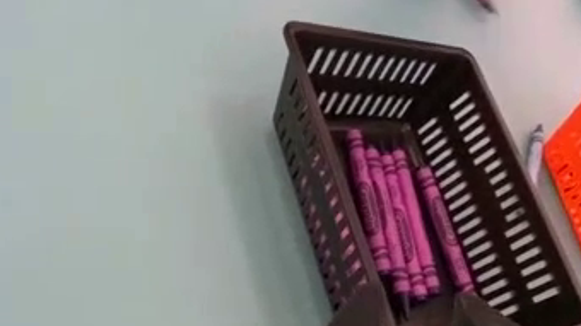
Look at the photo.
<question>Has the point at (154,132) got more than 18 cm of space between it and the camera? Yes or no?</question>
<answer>yes</answer>
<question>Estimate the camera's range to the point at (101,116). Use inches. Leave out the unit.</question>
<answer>9</answer>
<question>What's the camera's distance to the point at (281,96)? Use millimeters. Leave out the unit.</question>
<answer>252</answer>
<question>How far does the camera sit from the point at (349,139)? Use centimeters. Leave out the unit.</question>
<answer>28</answer>
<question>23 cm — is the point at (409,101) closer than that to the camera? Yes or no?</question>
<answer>no</answer>
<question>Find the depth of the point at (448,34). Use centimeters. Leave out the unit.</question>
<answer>39</answer>
